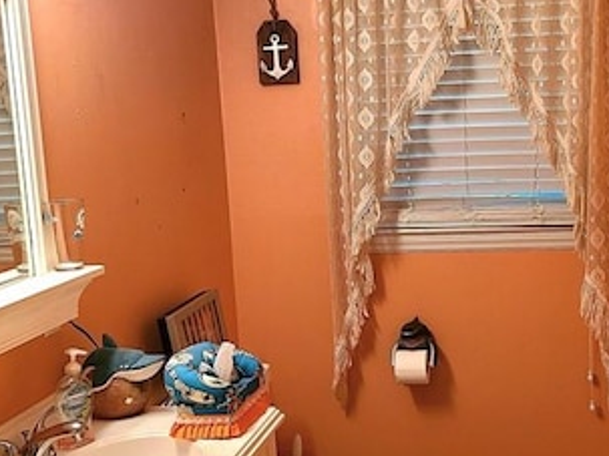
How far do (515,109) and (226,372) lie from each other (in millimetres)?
1438

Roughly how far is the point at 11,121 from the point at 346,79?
1272mm

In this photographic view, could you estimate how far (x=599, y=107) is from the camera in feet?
9.56

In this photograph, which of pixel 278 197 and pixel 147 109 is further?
pixel 278 197

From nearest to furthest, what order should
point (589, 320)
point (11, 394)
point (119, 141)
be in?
point (11, 394), point (119, 141), point (589, 320)

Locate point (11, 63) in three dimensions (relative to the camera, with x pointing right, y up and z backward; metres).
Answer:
(-0.61, 0.34, -2.09)

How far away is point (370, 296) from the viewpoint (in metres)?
3.26

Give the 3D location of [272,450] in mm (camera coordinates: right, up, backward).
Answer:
(-72, -509, -2233)

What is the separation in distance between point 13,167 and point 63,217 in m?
0.18

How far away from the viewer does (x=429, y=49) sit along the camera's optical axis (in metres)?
3.03

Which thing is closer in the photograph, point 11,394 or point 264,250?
point 11,394

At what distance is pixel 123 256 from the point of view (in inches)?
102

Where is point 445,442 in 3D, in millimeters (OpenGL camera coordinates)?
(483, -738, -3321)

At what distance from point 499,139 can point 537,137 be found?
146 millimetres

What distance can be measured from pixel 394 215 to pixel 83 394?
140 cm

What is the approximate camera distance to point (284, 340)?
3.41m

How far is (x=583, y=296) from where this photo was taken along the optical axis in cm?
303

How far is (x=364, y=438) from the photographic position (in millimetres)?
3390

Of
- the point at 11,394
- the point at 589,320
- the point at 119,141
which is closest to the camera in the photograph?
the point at 11,394

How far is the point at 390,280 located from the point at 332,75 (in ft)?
2.32

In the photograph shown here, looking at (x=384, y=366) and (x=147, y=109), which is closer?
(x=147, y=109)

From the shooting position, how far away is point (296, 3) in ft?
10.5

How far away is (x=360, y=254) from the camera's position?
10.5 feet
